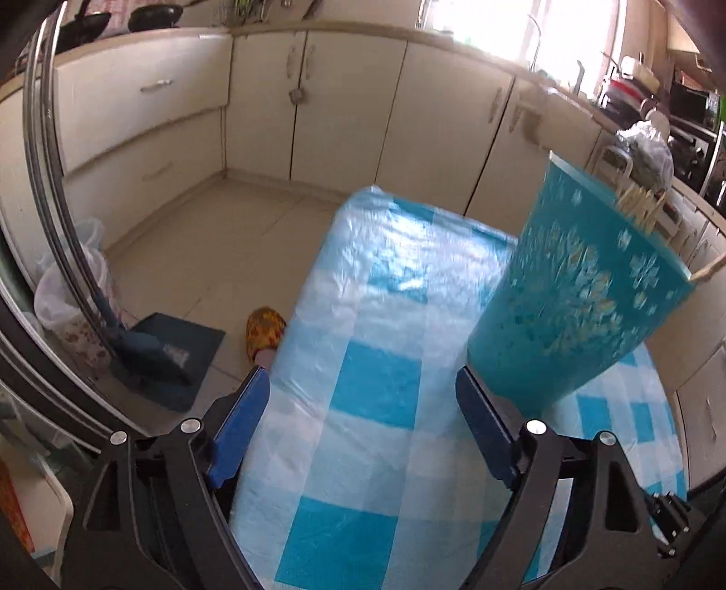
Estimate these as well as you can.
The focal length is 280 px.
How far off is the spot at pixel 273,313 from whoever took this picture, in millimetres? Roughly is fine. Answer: 633
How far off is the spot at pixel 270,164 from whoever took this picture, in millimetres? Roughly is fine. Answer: 1079
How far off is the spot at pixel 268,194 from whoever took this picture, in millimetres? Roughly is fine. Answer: 1129
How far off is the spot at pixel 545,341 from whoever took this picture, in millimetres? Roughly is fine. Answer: 131
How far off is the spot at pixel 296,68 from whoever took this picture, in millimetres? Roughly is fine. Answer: 754
